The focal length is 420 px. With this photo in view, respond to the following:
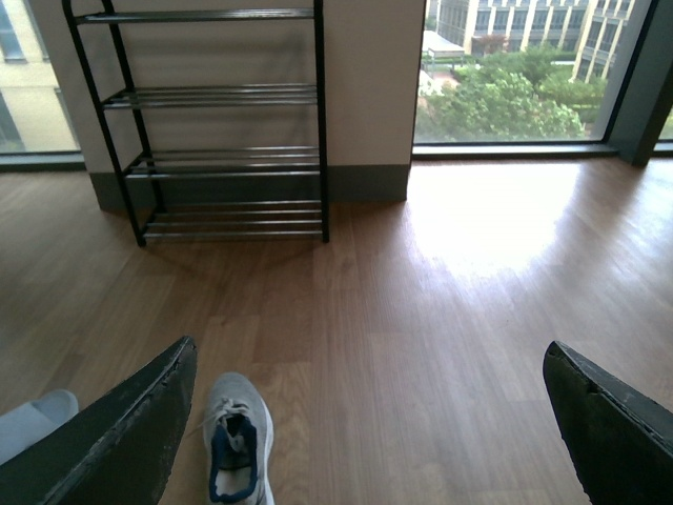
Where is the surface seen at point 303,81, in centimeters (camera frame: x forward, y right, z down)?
(110.3, -8.8, -46.5)

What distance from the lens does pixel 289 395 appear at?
2.298 feet

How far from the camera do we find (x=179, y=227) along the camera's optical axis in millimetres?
1204

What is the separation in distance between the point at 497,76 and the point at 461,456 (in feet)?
4.707

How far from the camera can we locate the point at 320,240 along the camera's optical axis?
1.122 meters

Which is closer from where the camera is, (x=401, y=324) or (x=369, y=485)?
(x=369, y=485)

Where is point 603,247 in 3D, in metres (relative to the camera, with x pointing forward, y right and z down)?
(1.082, 0.694, -0.026)

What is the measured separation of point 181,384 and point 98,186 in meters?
1.437

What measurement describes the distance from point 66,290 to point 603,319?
115.7cm

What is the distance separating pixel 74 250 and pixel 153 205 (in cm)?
29.3

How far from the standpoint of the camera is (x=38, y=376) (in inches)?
28.72

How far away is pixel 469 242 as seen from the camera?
110.8 cm

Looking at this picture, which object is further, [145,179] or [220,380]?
[145,179]

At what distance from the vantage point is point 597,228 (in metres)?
1.164

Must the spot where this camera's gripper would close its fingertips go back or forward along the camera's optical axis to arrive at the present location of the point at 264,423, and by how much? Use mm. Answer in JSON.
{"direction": "forward", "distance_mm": 500}

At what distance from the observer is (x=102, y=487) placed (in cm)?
6.5

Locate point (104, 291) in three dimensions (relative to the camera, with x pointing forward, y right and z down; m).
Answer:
(0.934, -0.521, 0.077)

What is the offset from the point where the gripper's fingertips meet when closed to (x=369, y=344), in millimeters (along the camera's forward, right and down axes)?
(692, 54, 142)

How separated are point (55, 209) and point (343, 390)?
1138 millimetres

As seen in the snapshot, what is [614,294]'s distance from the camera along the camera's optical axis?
0.915m

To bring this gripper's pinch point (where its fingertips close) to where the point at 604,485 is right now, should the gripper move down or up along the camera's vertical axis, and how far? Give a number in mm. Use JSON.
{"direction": "down", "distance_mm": 21}

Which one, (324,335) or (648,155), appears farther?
(648,155)

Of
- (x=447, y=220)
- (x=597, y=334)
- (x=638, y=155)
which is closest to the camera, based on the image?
(x=597, y=334)

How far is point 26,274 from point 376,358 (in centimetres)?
86.4

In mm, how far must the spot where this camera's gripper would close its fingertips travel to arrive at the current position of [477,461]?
608

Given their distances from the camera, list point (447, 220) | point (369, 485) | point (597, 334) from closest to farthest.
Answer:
point (369, 485) → point (597, 334) → point (447, 220)

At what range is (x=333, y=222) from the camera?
1205 mm
